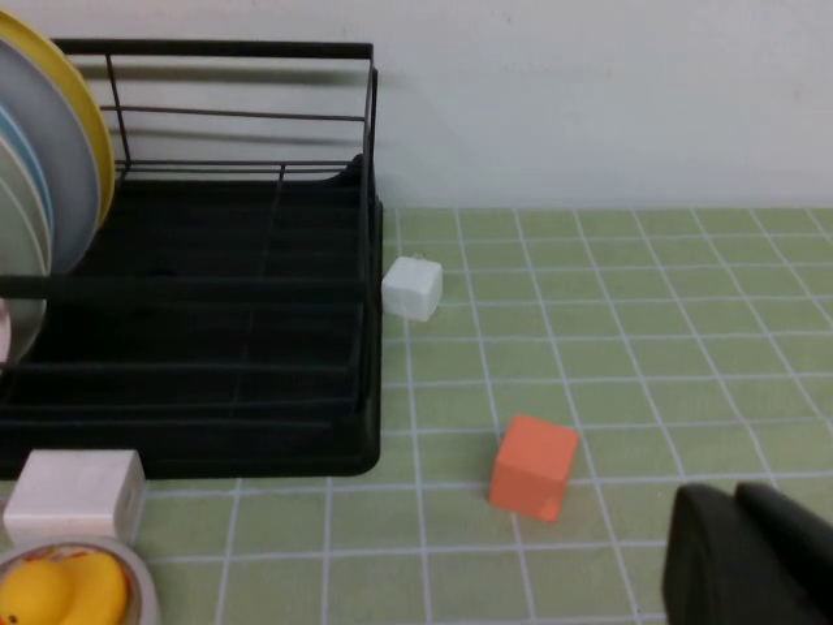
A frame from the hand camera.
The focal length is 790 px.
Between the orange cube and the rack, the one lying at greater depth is the rack.
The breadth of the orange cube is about 37 millimetres.
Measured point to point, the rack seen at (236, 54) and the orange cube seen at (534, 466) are 369 millimetres apart.
